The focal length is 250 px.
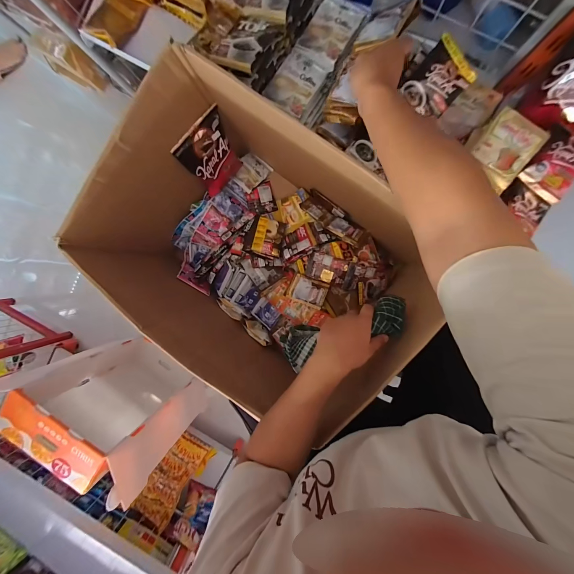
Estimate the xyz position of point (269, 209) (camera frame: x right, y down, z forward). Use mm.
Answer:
(-52, -223, 715)

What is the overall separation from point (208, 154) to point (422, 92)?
0.43m

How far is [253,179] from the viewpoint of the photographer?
69.5cm

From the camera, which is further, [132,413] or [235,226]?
[132,413]

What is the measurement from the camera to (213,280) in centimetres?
69.8

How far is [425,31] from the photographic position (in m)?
0.49

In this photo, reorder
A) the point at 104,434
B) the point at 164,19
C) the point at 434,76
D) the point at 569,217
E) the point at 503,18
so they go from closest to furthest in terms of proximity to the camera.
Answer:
the point at 434,76
the point at 503,18
the point at 164,19
the point at 569,217
the point at 104,434

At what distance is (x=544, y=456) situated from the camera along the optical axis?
144 mm

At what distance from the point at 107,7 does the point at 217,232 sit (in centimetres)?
52.6

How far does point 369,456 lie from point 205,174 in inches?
24.48

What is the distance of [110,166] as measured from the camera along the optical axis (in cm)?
41.8

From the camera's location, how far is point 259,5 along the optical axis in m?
0.41

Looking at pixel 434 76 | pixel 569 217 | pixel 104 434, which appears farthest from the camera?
pixel 104 434

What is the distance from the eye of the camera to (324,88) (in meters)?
0.45

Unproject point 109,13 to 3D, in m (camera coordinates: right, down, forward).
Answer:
(-0.391, -0.605, 0.546)

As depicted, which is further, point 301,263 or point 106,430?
point 106,430

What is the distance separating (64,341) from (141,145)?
1.14m

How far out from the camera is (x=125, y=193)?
1.661ft

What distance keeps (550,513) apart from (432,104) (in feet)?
1.69

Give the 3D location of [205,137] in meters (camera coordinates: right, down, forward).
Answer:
(-0.176, -0.323, 0.535)

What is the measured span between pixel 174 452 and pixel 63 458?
1.426 feet

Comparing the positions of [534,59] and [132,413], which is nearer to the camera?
[534,59]

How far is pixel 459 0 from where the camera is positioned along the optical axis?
459mm
